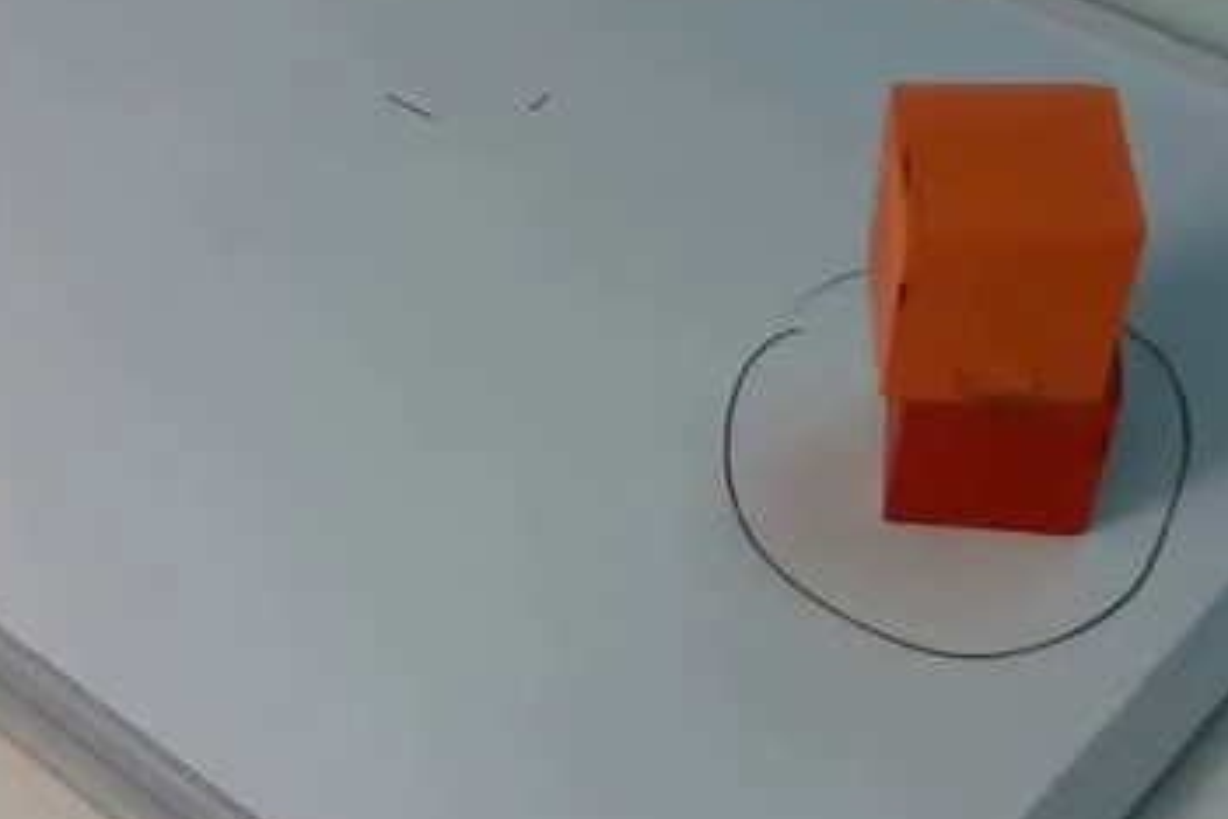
Is the orange cube @ (1012, 229) broader than 5 cm? (yes/no)
yes
The orange cube @ (1012, 229) is the target. Which way does the whiteboard @ (204, 197) have to move in the image to reach it, right or left?
right
